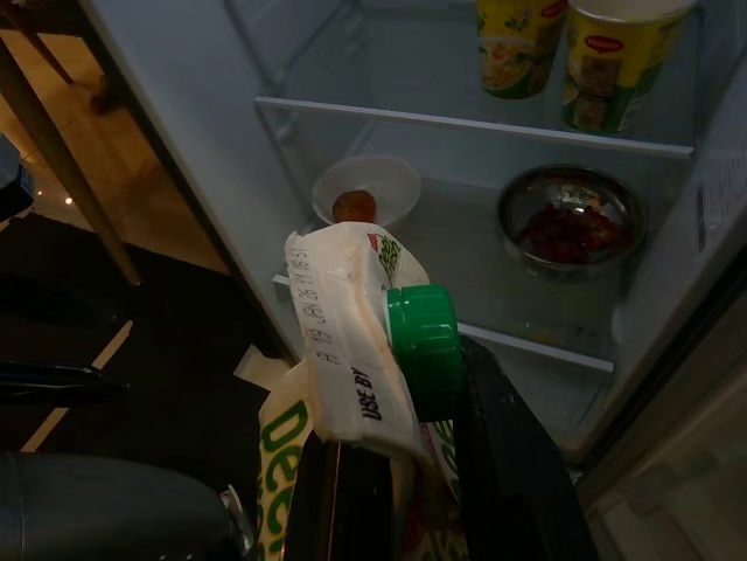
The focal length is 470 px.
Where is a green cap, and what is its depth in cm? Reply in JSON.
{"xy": [421, 350], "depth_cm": 8.2}
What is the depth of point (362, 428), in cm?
6.7
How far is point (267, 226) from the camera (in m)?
0.62
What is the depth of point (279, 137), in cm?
60.1
